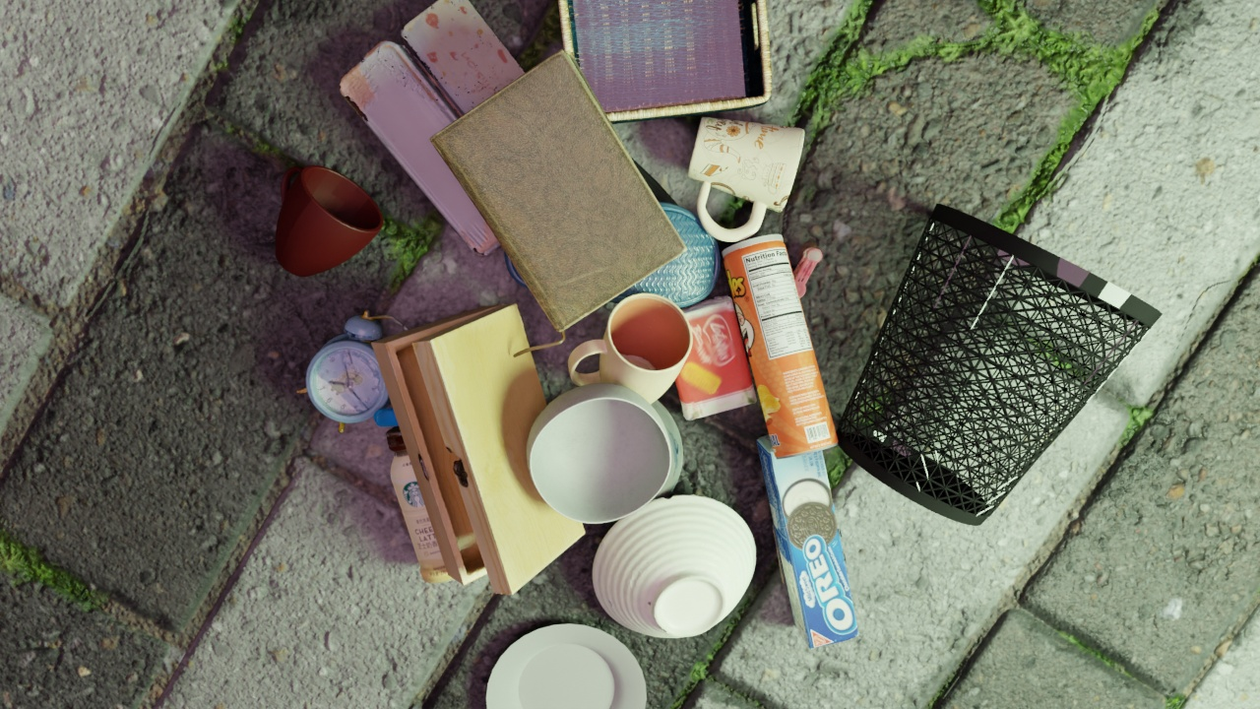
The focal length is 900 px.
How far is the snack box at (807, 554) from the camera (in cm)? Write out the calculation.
Edge pixels: (767, 437), (809, 647)
Real span ~ 22.6 cm
Apparent span = sqrt((809 - 767)**2 + (647 - 437)**2) = 214 px
Distance from the camera = focal length * real span / apparent span = 900 * 22.6 / 214 = 95.0 cm
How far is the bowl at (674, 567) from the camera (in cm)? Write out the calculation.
Edge pixels: (592, 566), (755, 566)
Real span ~ 16.7 cm
Apparent span = 755 - 592 = 163 px
Distance from the camera = focal length * real span / apparent span = 900 * 16.7 / 163 = 92.2 cm
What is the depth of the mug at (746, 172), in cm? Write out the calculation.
Edge pixels: (734, 119), (734, 243)
Real span ~ 11.9 cm
Apparent span = 243 - 119 = 124 px
Distance from the camera = focal length * real span / apparent span = 900 * 11.9 / 124 = 86.4 cm
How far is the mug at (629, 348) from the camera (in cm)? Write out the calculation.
Edge pixels: (662, 297), (577, 386)
Real span ~ 11.9 cm
Apparent span = sqrt((662 - 577)**2 + (386 - 297)**2) = 123 px
Distance from the camera = focal length * real span / apparent span = 900 * 11.9 / 123 = 87.1 cm
